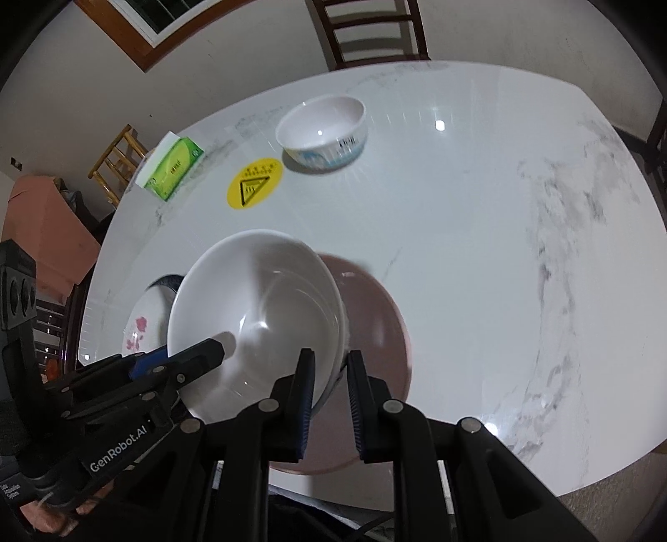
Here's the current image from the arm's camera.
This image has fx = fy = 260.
Which one's further back, the pink plate at (375, 317) or the marble table at (479, 217)? The marble table
How far away does point (497, 267) sit from the point where this was shot? Roughly is fine. Write numbers in words. Two hundred five millimetres
Work out which of point (214, 88) and point (493, 196) is closer to the camera. Point (493, 196)
Identify the one closer to the camera: point (199, 264) or point (357, 71). Point (199, 264)
What's the distance to point (172, 160) from the camera position? Roughly is fine. Write numbers in words. Three hundred ninety-seven millimetres
Work out how far point (301, 205) is from the camera's viewpoint. Roughly is fine. Write numbers in words. Three hundred millimetres
